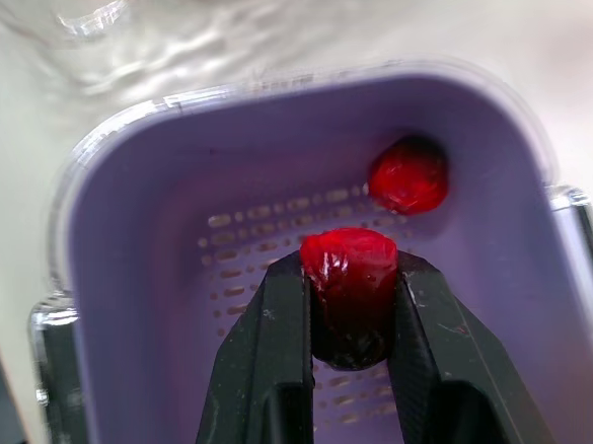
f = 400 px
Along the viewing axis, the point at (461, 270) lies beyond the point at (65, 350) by 5 centimeters.
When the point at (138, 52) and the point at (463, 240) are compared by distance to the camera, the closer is the point at (463, 240).
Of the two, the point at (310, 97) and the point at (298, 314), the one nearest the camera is the point at (298, 314).
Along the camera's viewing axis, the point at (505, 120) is 11 centimeters out.
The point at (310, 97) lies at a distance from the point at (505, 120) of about 6 centimeters.
